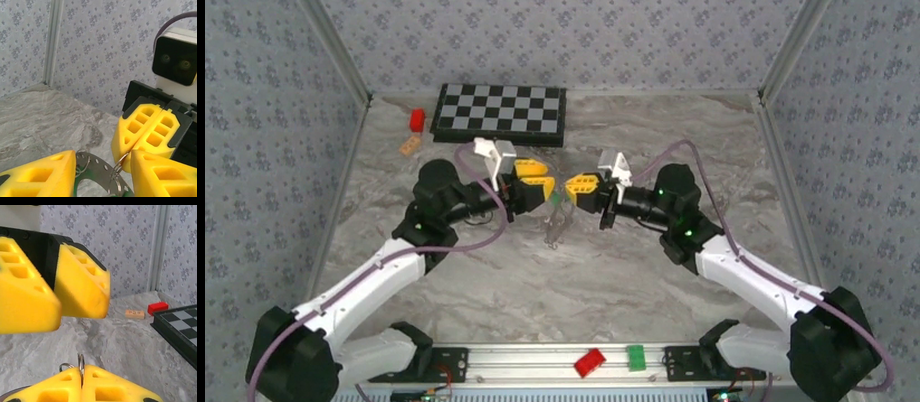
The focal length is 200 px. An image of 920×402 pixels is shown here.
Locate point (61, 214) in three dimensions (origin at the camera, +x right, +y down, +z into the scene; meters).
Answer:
(-0.121, -0.290, 0.630)

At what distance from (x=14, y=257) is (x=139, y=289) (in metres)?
0.821

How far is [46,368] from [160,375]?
260mm

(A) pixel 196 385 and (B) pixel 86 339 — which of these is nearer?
(A) pixel 196 385

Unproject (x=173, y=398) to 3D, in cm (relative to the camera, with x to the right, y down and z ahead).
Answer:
(14.8, 18.7, 40.6)

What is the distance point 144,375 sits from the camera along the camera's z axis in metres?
0.454

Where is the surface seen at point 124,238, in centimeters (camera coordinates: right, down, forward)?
(9.8, -24.5, 76.0)

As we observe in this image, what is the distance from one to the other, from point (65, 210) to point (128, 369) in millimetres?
513

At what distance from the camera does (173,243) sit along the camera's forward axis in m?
0.767

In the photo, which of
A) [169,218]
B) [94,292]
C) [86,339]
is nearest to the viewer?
[94,292]

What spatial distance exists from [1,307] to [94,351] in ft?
1.471

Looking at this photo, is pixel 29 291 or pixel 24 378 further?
pixel 24 378

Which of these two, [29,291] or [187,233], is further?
[187,233]

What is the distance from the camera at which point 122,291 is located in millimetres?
861

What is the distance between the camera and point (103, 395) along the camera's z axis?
0.073 m

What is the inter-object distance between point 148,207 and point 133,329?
45.9 cm

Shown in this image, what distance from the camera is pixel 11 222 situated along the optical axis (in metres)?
0.138

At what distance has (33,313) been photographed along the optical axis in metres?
0.091

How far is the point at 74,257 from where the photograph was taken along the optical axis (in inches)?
5.57

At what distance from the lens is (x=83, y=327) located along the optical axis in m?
0.616

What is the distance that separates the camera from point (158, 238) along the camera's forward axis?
2.622 feet

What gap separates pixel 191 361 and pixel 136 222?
51.6 cm

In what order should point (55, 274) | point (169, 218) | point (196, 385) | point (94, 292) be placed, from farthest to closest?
point (169, 218) > point (196, 385) > point (55, 274) > point (94, 292)
